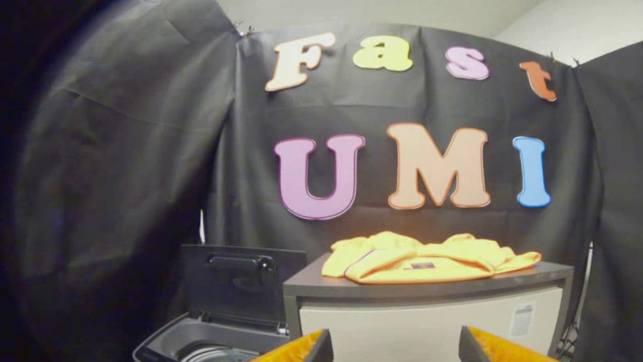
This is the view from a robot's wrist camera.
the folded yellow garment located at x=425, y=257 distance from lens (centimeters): 30
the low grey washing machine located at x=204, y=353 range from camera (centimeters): 49
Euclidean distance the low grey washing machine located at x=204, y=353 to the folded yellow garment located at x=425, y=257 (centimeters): 65
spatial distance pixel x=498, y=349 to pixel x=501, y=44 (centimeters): 135
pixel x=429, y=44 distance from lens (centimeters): 89
